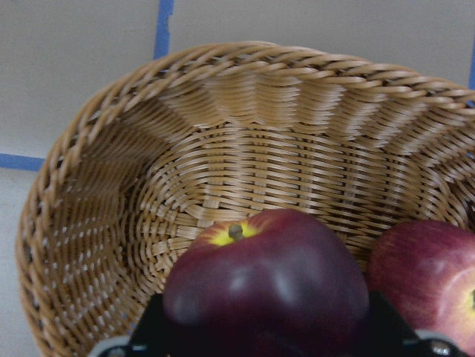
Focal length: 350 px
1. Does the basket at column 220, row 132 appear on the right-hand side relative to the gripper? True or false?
False.
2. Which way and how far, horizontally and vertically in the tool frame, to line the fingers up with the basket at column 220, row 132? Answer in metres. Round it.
Left 0.02 metres, then up 0.08 metres.
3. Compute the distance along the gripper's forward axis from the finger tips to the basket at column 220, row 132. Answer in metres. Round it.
About 0.08 metres.
